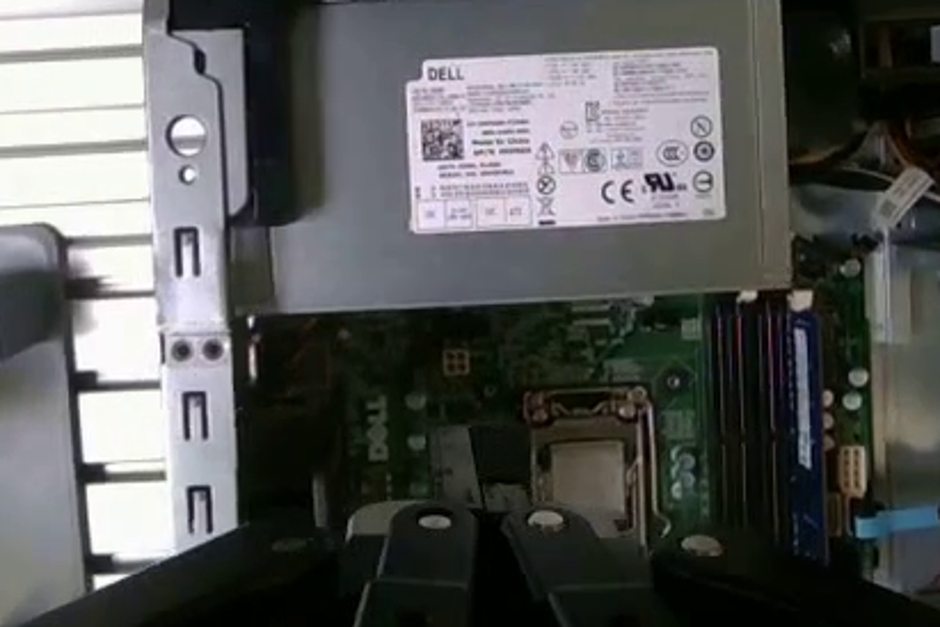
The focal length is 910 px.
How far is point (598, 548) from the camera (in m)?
0.109
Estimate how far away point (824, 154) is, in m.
0.367
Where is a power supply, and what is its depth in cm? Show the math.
Pixel: (536, 175)
Edges: (294, 144), (783, 125)
Size in the image = sqrt((783 - 294)^2 + (144 - 125)^2) = 489 px
Actual size: about 12.1 cm
Depth = focal length * actual size / size in the image = 910 * 12.1 / 489 = 22.5 cm
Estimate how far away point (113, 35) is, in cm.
37.5
